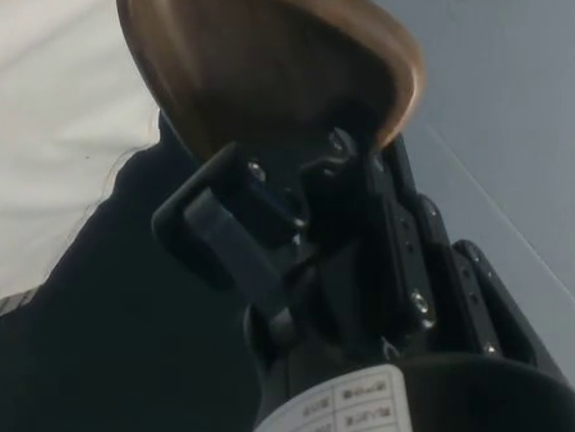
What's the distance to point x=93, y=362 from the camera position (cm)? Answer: 128.1cm.
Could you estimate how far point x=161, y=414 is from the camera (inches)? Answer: 52.2in.
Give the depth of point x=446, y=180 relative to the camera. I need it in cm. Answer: 131.8cm.
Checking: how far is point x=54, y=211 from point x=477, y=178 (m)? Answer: 0.683m.
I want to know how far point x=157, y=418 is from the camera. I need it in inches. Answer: 51.9in.
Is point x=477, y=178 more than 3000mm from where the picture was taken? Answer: No.
